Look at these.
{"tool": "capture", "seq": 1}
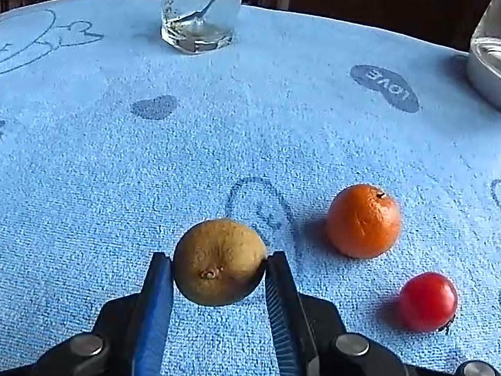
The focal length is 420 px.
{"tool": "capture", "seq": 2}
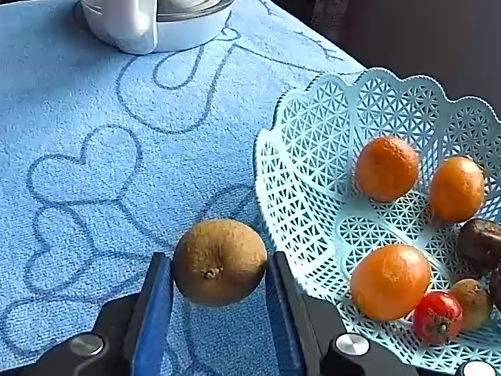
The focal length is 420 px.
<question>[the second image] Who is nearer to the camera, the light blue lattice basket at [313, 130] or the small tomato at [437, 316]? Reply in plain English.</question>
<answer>Of the light blue lattice basket at [313, 130] and the small tomato at [437, 316], the lower depth value goes to the small tomato.</answer>
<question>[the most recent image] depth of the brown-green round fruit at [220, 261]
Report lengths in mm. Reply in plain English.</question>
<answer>The brown-green round fruit at [220, 261] sits 114 millimetres from the camera.</answer>
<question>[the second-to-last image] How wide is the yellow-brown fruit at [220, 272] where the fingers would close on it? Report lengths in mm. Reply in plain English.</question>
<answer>The physical width of the yellow-brown fruit at [220, 272] comes out to 26 millimetres.</answer>
